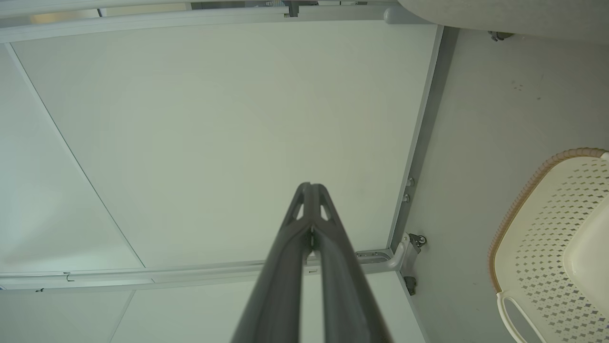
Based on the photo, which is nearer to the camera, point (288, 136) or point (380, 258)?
point (288, 136)

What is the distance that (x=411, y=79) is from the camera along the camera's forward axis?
733mm

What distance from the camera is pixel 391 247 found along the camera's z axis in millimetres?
1271

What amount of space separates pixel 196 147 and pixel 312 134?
41.3 centimetres

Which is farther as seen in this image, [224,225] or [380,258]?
[380,258]

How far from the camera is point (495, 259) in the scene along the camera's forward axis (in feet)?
1.45

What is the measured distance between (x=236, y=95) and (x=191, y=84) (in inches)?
5.36

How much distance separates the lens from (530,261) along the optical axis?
1.424ft

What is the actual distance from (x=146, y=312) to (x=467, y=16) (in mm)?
1398

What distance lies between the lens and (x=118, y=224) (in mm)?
1011

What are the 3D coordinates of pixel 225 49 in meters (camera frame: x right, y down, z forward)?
(-0.228, -0.399, 0.660)

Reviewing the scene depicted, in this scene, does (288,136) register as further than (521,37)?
Yes

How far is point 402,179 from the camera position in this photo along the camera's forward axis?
0.96 m

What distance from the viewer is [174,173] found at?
876 mm

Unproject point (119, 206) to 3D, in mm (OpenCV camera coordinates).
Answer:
(-780, 72, 953)

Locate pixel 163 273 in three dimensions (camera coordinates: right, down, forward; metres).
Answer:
(-0.713, 0.427, 1.154)

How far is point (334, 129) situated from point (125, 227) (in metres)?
1.01

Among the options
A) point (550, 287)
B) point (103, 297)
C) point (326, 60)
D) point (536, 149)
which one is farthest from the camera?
point (103, 297)

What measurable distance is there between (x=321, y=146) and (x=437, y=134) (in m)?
0.43

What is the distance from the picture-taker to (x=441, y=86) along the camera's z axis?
785 millimetres

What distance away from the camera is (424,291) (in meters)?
1.02

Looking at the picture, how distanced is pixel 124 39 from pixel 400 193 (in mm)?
1086

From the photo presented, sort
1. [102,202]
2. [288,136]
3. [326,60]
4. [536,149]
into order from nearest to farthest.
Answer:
[536,149]
[326,60]
[288,136]
[102,202]
